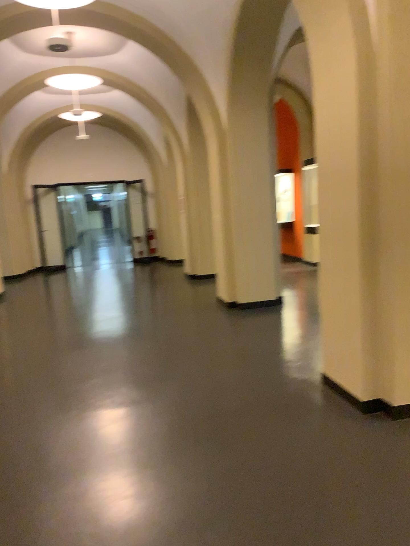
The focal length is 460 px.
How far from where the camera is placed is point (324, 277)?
3.44 metres

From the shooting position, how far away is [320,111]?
3.17 m

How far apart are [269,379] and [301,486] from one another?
4.49ft

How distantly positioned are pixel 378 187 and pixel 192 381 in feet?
6.75

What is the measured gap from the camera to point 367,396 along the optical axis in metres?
2.97

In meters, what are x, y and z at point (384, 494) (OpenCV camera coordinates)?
(0.86, 1.09, 2.17)

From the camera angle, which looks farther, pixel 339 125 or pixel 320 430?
pixel 339 125

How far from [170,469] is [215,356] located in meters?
1.81

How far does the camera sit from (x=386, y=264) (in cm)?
263

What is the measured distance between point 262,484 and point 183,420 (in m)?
0.85

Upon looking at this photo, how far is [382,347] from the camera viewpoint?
2756mm

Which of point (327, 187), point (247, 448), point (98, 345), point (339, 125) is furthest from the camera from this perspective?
point (98, 345)

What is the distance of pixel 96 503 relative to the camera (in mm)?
2254

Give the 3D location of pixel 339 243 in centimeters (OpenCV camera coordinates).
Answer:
(93, -16, 312)

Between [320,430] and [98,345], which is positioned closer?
[320,430]

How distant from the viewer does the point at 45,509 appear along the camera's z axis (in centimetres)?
223

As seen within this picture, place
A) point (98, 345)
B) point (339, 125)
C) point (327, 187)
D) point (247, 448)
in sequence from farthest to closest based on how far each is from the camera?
point (98, 345)
point (327, 187)
point (339, 125)
point (247, 448)

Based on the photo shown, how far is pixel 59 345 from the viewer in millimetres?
4844

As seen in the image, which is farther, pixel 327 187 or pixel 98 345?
pixel 98 345

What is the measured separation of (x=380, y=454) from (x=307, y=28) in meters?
2.64

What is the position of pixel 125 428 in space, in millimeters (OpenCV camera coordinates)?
(-511, 1059, 2979)

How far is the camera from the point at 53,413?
10.7 ft

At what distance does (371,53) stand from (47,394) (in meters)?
3.33
